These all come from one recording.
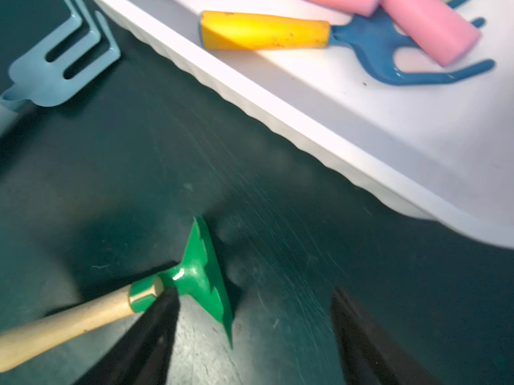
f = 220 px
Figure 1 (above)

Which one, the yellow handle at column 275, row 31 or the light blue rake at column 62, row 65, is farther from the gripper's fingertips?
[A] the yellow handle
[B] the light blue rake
B
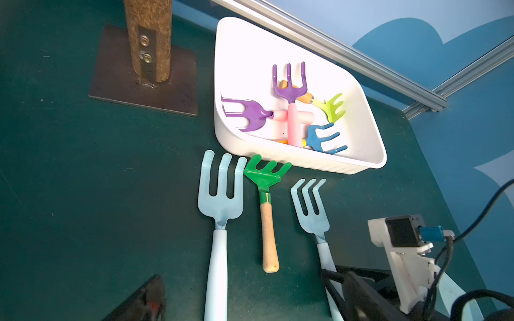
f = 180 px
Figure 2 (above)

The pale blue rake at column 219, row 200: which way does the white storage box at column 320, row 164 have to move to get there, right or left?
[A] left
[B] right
A
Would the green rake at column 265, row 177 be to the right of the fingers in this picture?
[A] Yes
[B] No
A
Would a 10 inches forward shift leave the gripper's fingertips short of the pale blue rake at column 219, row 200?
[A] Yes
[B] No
B
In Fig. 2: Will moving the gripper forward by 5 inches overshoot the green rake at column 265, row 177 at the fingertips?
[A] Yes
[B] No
B
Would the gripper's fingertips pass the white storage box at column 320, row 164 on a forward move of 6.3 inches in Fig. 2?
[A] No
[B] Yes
A
